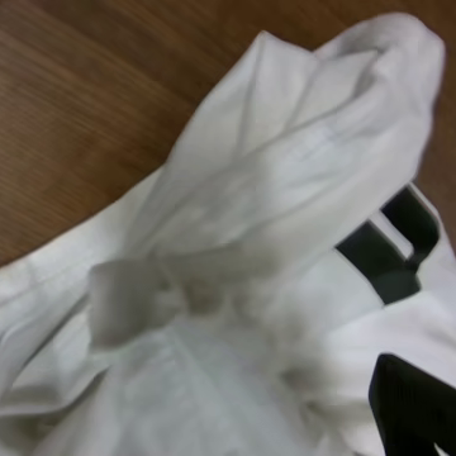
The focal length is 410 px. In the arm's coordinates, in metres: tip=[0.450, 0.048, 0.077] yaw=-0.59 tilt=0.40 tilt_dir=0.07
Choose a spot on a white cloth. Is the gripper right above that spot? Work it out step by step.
White cloth: pixel (181, 335)
Where the gripper would land: (110, 267)
Error right in the image ≈ 0.030 m
Error up in the image ≈ -0.032 m
Image right, in the arm's axes = (cos(yaw), sin(yaw)) = (cos(-0.59), sin(-0.59)) = (0.831, -0.556)
Image up, in the arm's axes = (-sin(yaw), cos(yaw)) = (0.556, 0.831)
Move = error right * image right + error up * image up = 0.030 * (0.831, -0.556) + (-0.032) * (0.556, 0.831) = (0.007, -0.043) m
Target = tip + move = (0.450, 0.048) + (0.007, -0.043) = (0.457, 0.005) m
Length of the move = sqrt(0.007^2 + (-0.043)^2) = 0.044 m
Lined up (within 0.02 m)? 0.044 >= 0.02, so no
